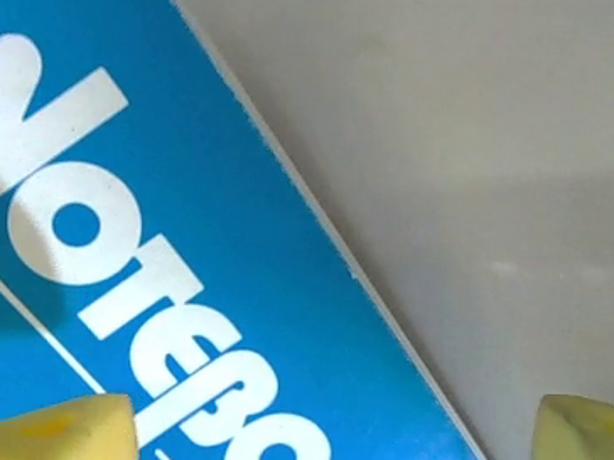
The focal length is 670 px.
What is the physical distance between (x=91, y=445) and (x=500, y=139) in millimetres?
78

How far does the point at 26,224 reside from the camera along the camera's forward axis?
9.2cm

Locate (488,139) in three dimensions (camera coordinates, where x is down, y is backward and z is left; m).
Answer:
(-0.016, -0.113, -0.031)

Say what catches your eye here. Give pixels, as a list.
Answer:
- cover [129, 226]

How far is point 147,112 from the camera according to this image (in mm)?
90

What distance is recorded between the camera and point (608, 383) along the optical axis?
0.121 metres

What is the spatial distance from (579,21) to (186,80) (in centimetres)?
6.0

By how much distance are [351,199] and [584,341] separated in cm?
5.0

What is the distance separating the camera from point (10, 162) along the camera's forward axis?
88 mm

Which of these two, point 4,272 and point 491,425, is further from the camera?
point 491,425

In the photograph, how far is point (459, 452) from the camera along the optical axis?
126 mm

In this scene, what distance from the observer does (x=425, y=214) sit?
0.124 m

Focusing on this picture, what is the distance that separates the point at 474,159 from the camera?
0.378ft

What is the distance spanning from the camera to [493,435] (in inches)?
5.40

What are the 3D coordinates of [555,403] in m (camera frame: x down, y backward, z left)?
(0.023, -0.087, -0.033)

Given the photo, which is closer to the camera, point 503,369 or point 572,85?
point 572,85

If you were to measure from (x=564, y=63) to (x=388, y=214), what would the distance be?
4.2cm
